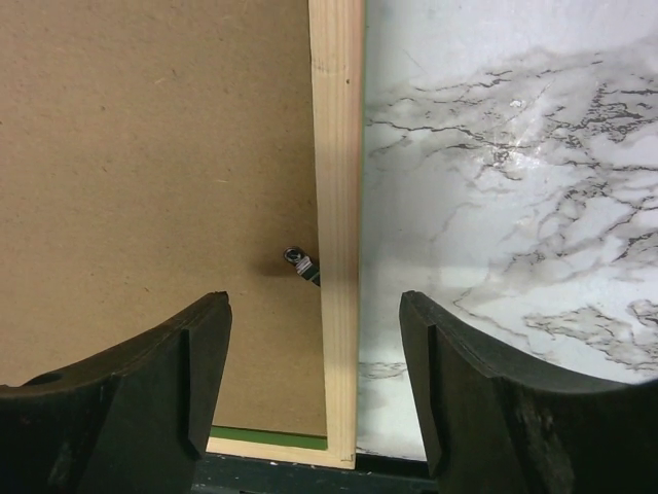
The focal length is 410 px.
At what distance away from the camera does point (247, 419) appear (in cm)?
23.4

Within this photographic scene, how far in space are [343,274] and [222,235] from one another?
0.180 feet

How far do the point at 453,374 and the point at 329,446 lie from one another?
0.16m

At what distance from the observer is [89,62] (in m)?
0.14

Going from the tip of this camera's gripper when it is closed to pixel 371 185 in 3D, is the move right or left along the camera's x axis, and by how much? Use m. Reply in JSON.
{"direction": "right", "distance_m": 0.021}

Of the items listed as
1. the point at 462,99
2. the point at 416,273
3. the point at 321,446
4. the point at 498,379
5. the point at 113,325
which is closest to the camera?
the point at 498,379

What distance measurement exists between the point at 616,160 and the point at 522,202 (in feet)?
0.11

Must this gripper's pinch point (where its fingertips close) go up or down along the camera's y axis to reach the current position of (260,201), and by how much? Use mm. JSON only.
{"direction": "up", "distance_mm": 39}

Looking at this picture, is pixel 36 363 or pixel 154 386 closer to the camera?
pixel 154 386

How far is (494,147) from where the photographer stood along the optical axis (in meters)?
0.14

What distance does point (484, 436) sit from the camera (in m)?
0.07

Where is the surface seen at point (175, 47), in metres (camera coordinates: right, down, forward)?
(-0.053, -0.068, 0.135)

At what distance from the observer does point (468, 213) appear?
15.5 centimetres

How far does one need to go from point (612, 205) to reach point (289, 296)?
0.437ft

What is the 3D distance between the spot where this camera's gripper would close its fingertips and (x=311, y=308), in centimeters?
3.8

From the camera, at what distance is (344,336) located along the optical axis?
18.1 cm

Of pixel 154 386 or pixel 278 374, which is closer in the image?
pixel 154 386

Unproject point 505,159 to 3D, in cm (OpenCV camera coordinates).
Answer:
(6.2, -3.2, 14.2)

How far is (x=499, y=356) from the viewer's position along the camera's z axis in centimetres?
8.5

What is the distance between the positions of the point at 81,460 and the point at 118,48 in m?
0.13

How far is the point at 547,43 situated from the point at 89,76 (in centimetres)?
15.6

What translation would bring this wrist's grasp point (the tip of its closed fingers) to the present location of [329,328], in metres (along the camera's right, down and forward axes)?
(0.005, 0.016, 0.032)

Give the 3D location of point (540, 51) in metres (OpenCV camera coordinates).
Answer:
(0.065, -0.061, 0.124)

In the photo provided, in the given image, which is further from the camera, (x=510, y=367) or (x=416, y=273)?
(x=416, y=273)

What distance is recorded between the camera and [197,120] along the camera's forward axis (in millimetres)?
147

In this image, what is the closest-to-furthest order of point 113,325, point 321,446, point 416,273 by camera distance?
point 416,273 → point 113,325 → point 321,446

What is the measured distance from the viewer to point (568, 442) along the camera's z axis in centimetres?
5.2
